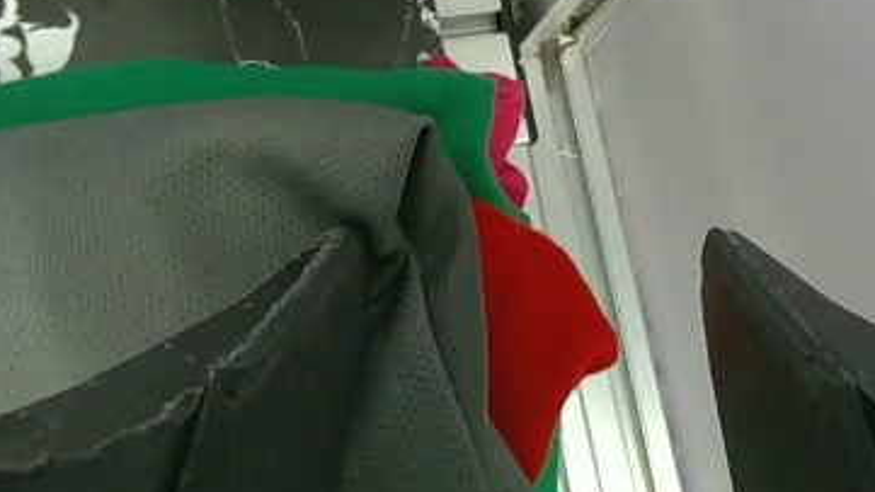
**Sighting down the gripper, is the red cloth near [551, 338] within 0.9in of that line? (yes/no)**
No

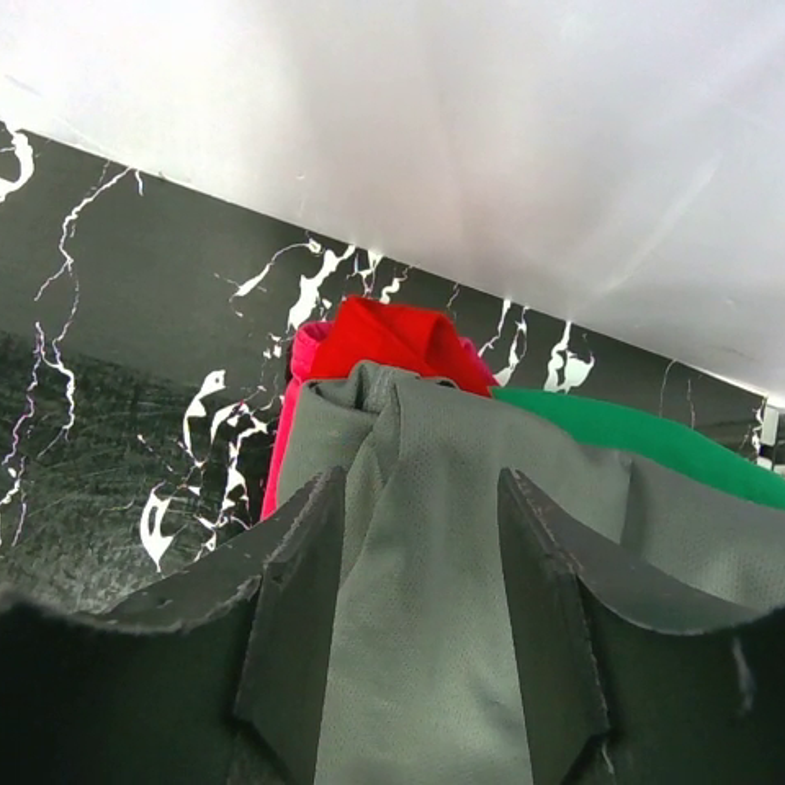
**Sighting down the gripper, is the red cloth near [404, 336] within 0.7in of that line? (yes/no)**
No

